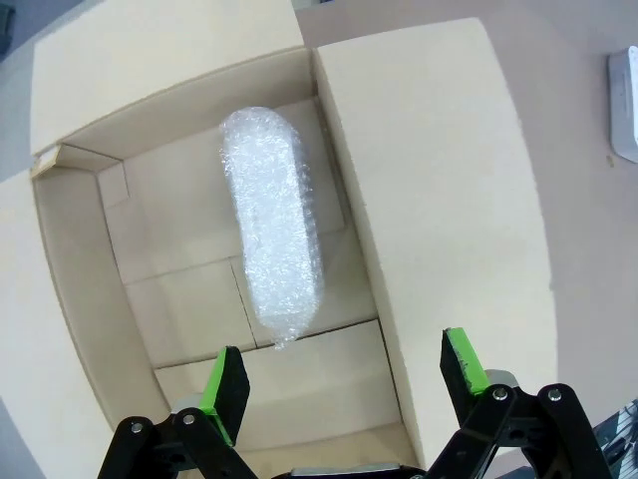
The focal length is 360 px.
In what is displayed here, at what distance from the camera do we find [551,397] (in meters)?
0.085

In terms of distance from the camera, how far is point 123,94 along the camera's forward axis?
222 mm

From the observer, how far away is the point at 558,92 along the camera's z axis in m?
0.313

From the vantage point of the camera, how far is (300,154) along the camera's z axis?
26.1 centimetres

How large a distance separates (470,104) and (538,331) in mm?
170

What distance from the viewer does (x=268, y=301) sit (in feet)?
0.858

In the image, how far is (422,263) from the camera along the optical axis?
0.227 meters

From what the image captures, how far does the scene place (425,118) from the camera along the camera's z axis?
21.6cm

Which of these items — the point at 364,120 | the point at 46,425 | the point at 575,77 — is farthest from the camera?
the point at 575,77

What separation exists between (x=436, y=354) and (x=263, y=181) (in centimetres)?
17.1

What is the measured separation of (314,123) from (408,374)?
0.227 meters

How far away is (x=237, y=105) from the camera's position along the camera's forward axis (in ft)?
0.938

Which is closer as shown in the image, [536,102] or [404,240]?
[404,240]

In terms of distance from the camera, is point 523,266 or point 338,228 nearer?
point 523,266

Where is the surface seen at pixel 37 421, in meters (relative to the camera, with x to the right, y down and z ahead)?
(-0.269, 0.170, 0.238)

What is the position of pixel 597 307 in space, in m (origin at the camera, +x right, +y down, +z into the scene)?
(0.335, 0.077, 0.336)

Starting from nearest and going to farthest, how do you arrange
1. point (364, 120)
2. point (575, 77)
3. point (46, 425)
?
1. point (364, 120)
2. point (46, 425)
3. point (575, 77)

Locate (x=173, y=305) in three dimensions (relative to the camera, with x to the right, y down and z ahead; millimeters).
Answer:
(-146, 63, 342)

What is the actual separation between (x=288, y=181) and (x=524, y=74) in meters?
0.285

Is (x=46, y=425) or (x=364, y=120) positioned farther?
(x=46, y=425)

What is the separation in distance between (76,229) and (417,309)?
30.0cm

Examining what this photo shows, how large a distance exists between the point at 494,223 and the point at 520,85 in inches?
8.03

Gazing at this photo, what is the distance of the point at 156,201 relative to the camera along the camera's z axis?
1.088 feet
